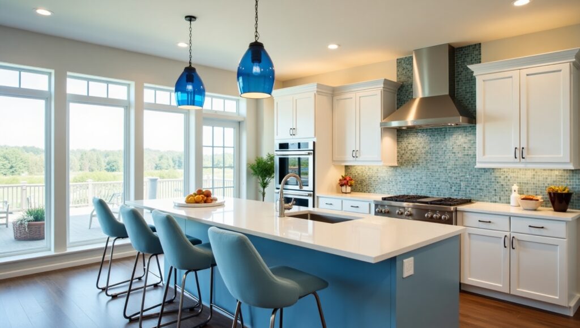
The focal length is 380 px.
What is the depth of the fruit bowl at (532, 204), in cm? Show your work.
Edges: (519, 202), (542, 202)
Physical span: about 22.6 cm
Span in pixels = 542 - 519 = 23 px
Depth = focal length * physical span / span in pixels = 380 * 22.6 / 23 = 373.4 cm
